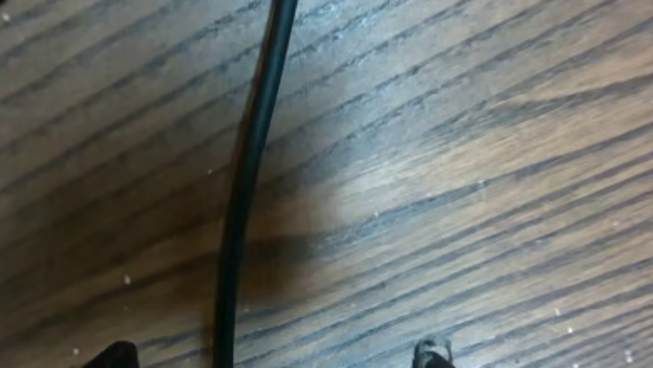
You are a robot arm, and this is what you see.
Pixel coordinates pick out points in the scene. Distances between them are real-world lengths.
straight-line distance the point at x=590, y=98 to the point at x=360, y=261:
6.2 cm
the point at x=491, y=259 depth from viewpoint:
12.6 cm
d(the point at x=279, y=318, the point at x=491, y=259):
4.9 cm
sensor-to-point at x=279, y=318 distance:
12.0 cm
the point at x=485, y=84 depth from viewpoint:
12.1 cm
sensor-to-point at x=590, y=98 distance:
12.4 cm
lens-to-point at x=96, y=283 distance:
11.3 cm
